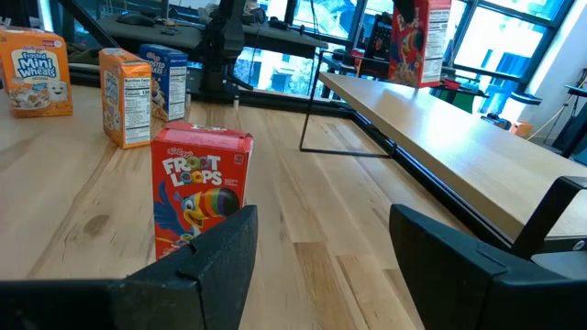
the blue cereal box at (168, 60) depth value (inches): 20
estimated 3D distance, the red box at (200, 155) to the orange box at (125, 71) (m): 0.24
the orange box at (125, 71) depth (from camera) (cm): 38
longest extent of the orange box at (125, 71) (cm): 14
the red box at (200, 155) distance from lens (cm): 23
